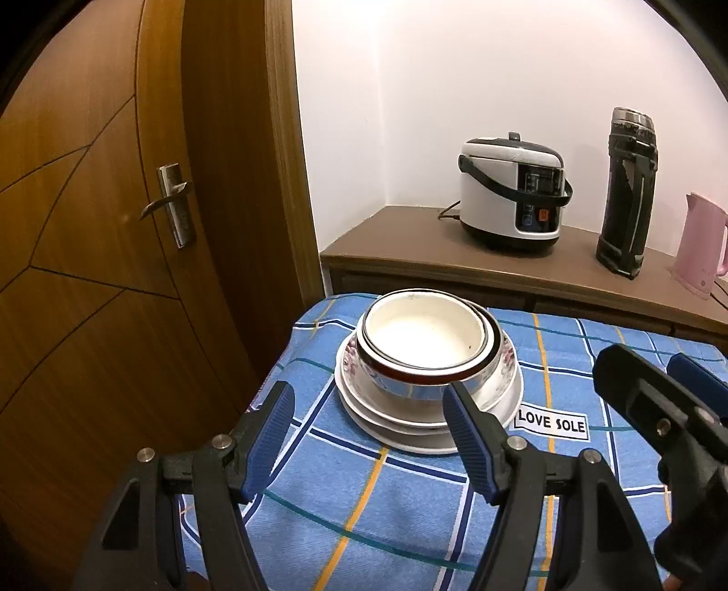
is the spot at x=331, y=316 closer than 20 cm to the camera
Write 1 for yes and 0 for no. 0
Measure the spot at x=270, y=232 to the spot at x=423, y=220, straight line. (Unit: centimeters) 38.0 cm
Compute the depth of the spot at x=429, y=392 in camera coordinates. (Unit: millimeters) 185 mm
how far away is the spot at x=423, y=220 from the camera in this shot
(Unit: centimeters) 63.8 cm
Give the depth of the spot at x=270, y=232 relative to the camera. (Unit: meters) 0.409 m
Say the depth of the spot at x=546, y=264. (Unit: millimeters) 412 mm
